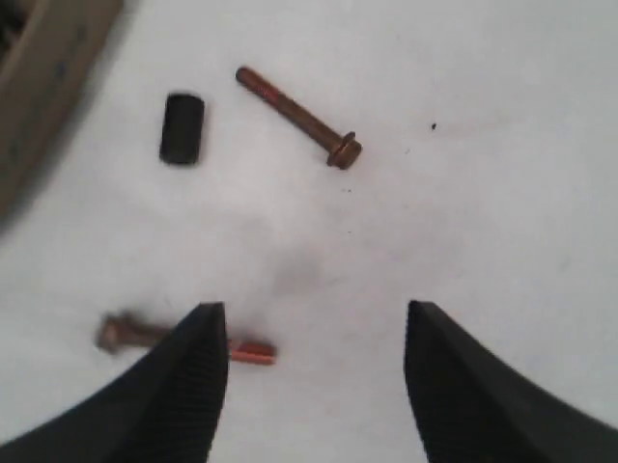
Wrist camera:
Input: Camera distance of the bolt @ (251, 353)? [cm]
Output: It's roughly 20.6cm from the lens.
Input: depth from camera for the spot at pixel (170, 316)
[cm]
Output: Approximately 20.5cm.
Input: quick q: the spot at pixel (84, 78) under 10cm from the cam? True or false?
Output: False
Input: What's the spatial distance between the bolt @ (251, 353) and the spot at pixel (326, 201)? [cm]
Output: I get 7.9cm.
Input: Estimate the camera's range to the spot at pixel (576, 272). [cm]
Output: Maybe 26.9cm.
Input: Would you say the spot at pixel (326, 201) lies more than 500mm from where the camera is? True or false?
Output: False
